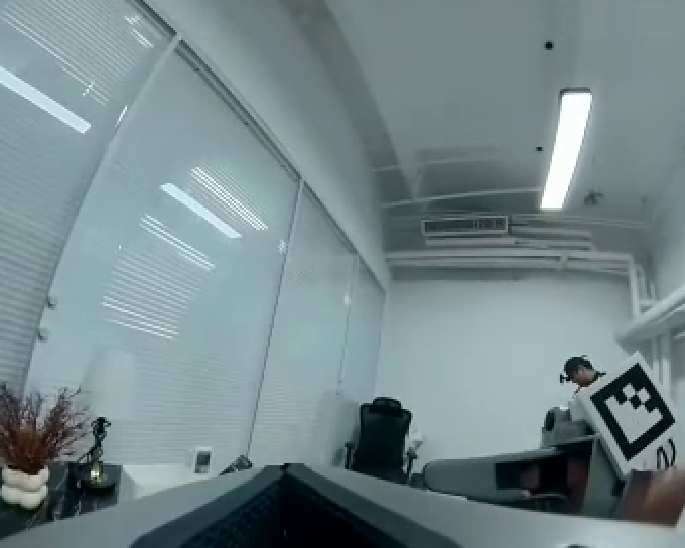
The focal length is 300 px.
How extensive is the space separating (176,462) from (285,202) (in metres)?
1.484

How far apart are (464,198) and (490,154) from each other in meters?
0.707

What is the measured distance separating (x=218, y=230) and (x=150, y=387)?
724 millimetres

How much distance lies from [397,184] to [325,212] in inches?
62.29

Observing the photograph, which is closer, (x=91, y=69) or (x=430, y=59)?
(x=91, y=69)

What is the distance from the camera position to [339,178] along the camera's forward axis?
2.508 metres

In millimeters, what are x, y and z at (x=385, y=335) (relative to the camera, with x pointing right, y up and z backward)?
(555, -760, -3805)

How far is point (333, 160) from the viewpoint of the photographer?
2.417 meters

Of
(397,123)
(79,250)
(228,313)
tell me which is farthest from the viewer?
(397,123)

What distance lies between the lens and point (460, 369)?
342.8 centimetres

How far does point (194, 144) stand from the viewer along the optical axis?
115.7 centimetres

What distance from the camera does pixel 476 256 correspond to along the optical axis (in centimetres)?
342.0

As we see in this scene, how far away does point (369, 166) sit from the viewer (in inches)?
129.53

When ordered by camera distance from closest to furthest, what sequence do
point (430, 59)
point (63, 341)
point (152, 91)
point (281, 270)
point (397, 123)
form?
point (63, 341), point (152, 91), point (281, 270), point (430, 59), point (397, 123)

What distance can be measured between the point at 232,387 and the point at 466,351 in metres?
2.991

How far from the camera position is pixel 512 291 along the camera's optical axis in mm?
3675

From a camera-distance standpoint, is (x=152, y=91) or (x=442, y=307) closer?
(x=152, y=91)

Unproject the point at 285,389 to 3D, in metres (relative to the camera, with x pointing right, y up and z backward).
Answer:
(-0.331, -0.692, -1.707)

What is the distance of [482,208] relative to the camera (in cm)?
362.8

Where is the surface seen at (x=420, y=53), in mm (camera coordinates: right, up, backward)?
(609, 1608, -2054)

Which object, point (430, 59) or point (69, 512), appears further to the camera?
point (430, 59)

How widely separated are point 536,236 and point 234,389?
11.634 ft

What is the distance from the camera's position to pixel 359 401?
3019 millimetres
